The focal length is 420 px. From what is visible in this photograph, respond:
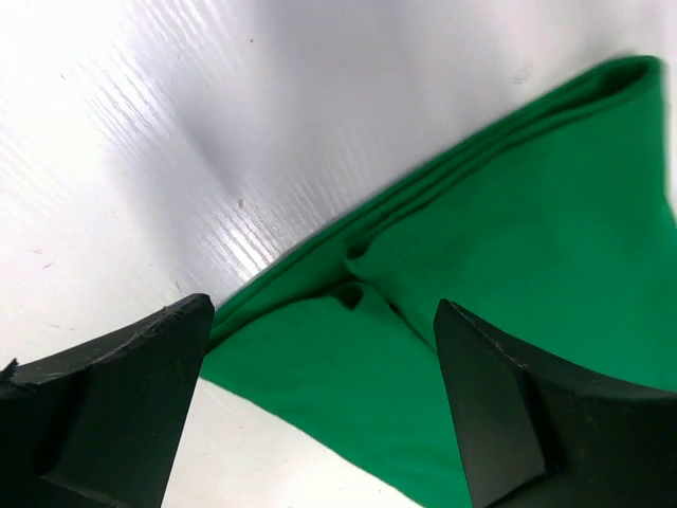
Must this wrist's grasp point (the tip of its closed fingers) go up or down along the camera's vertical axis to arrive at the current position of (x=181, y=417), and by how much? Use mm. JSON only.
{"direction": "down", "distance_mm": 32}

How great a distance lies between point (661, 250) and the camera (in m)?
0.194

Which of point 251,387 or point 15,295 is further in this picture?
point 251,387

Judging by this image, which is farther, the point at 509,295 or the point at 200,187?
the point at 509,295

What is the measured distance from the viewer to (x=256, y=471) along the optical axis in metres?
0.305

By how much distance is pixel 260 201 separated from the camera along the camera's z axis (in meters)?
0.171

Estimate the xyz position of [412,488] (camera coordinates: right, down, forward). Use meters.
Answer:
(0.059, 0.183, 0.328)

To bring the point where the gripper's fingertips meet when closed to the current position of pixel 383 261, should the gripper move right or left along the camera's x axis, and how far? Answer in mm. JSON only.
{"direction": "right", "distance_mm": 26}

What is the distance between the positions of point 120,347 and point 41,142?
0.102m

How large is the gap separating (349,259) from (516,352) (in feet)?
0.335

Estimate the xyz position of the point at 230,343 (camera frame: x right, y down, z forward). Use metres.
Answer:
(-0.056, 0.044, 0.214)

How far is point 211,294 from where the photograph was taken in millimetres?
199

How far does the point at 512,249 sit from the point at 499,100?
0.070 meters

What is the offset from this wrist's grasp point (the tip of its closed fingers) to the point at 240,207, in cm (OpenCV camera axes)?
(-3.4, -3.7, 2.3)

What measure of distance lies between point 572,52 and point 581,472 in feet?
0.457

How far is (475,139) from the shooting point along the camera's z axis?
0.160m

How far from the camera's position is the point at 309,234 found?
7.17 inches

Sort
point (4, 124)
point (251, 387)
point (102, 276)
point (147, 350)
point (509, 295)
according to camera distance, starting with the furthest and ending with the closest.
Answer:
point (251, 387)
point (509, 295)
point (102, 276)
point (4, 124)
point (147, 350)

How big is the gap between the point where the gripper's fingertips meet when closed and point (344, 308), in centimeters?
5.6

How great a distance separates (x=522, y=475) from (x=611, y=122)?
139mm

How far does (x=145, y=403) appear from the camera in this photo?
4.00 inches

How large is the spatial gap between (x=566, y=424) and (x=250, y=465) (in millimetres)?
282

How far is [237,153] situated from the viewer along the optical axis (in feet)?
0.517

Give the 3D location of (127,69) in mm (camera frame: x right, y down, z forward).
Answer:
(-70, -63, 137)

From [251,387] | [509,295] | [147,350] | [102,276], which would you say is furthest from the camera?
[251,387]

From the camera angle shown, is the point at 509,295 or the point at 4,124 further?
the point at 509,295

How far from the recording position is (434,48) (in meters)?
0.140
